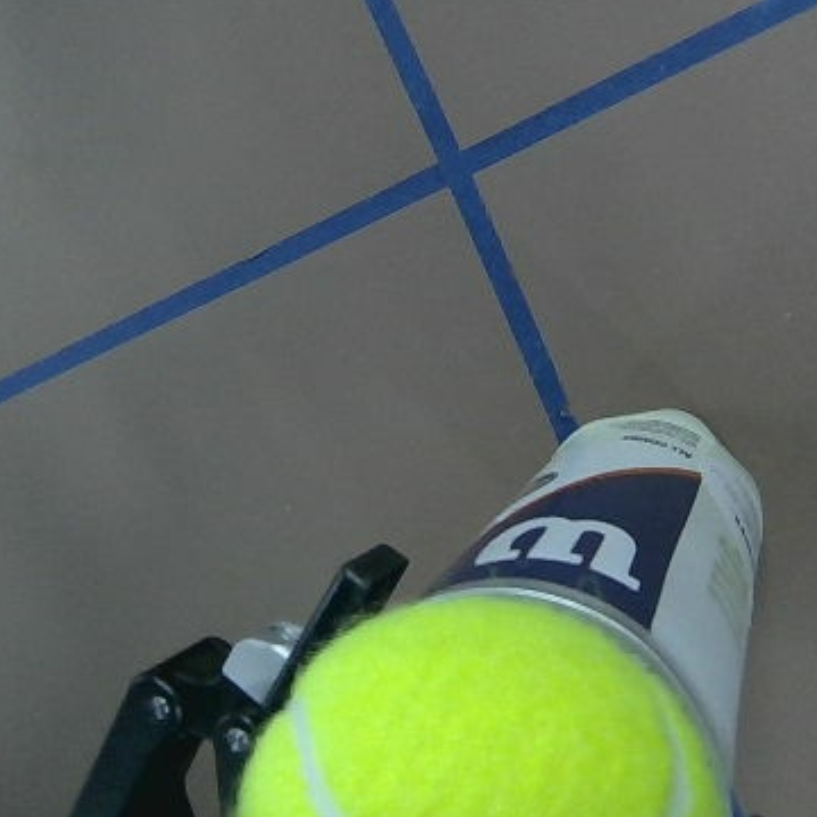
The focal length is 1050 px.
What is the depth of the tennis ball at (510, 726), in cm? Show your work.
Real size ~ 6.0 cm
Opposite edges: (268, 726), (693, 726)
Size in the image = 693 - 268 = 425 px
Depth = focal length * real size / size in the image = 1050 * 6.0 / 425 = 14.8 cm
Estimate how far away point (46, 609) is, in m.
0.499
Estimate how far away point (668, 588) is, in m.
0.218
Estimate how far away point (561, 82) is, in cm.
38.9
